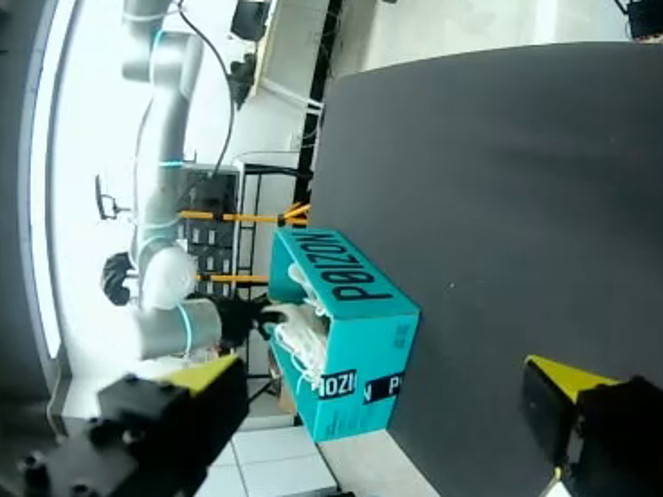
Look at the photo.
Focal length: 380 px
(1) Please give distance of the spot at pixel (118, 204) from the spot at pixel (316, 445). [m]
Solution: 2.660
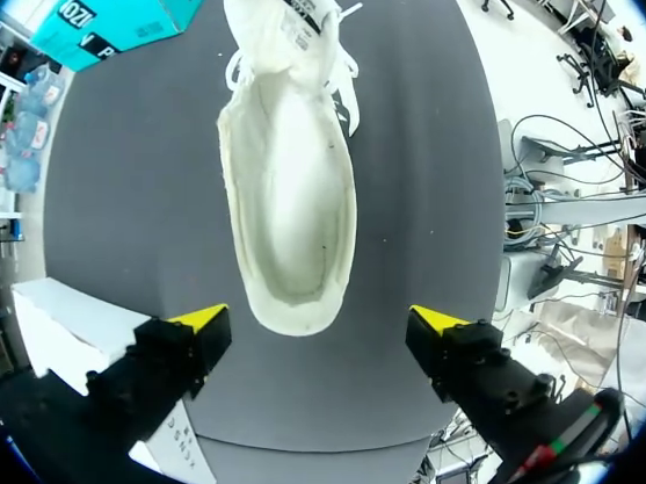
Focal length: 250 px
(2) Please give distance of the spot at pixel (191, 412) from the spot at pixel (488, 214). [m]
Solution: 0.454
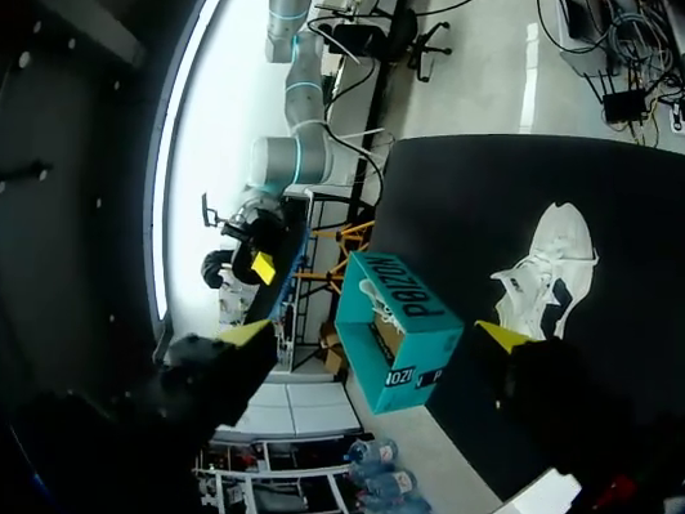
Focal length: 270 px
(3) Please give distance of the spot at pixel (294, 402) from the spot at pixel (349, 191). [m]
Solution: 2.740
